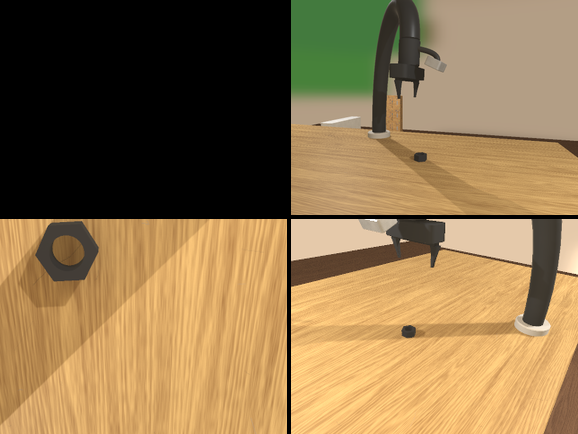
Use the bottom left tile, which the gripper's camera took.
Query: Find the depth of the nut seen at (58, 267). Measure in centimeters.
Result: I'd say 23.3 centimeters.
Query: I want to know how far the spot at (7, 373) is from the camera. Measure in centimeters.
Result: 26.9 centimeters.
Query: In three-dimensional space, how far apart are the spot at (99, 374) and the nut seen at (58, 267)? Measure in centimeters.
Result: About 8.4 centimeters apart.
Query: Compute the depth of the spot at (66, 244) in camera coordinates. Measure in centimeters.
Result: About 24.3 centimeters.
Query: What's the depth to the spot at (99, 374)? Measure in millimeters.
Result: Somewhere near 277 millimeters.
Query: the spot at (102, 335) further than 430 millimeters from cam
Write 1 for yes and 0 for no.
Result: 0
